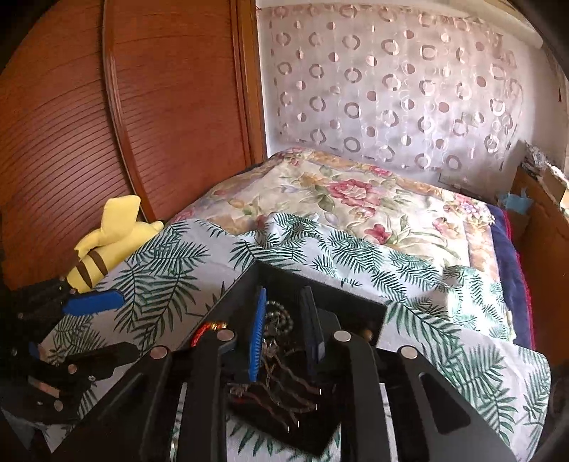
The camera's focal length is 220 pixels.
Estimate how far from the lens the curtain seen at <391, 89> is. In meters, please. About 1.282 m.
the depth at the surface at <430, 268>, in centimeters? About 57.8 cm.
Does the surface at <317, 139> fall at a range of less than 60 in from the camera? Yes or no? No.
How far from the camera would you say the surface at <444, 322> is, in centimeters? About 18.4 cm.
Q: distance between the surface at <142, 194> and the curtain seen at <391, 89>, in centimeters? About 183.7 cm.
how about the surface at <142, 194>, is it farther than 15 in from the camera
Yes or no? Yes.
